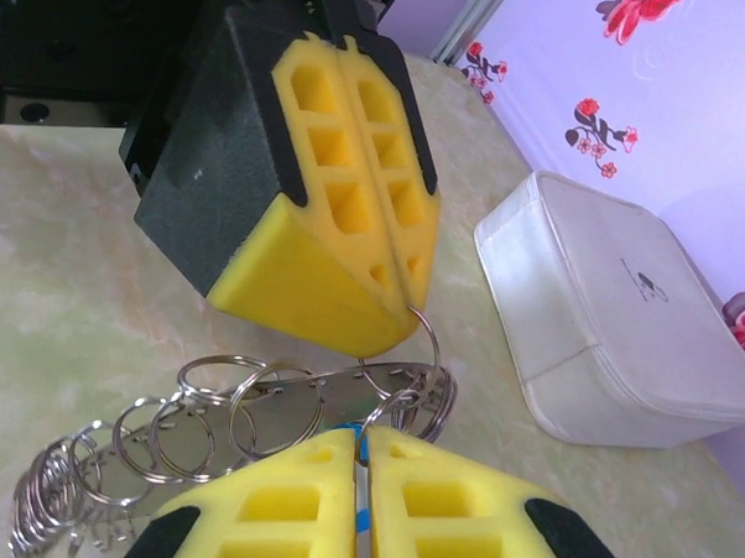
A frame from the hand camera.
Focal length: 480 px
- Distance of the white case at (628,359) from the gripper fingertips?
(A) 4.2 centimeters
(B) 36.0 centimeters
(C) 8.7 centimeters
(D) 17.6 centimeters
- B
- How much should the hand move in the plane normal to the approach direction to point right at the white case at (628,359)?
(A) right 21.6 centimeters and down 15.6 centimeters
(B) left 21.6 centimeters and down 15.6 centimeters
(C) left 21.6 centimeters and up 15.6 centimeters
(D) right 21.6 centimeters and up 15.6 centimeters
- A
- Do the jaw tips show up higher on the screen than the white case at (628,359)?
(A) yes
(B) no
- B
